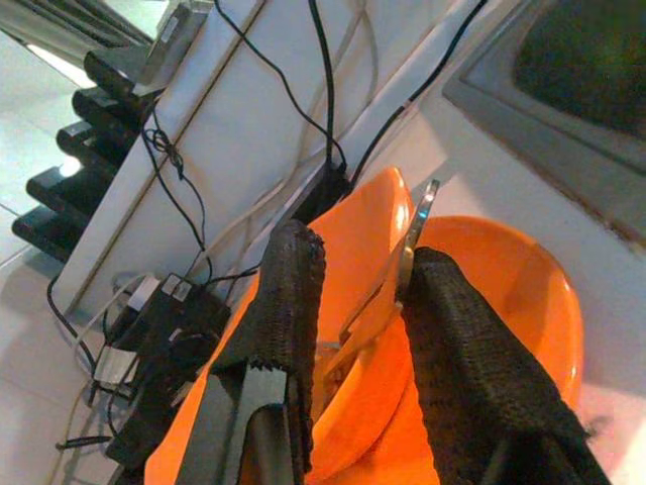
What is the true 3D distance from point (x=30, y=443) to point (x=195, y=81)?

Roughly 514 millimeters.

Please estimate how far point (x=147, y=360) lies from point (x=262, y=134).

Looks like 327 millimeters.

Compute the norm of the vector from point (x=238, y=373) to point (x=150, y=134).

Estimated: 503 millimeters.

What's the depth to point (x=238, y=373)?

About 63 millimeters.

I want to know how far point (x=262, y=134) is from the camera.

I'd estimate 510 millimeters.

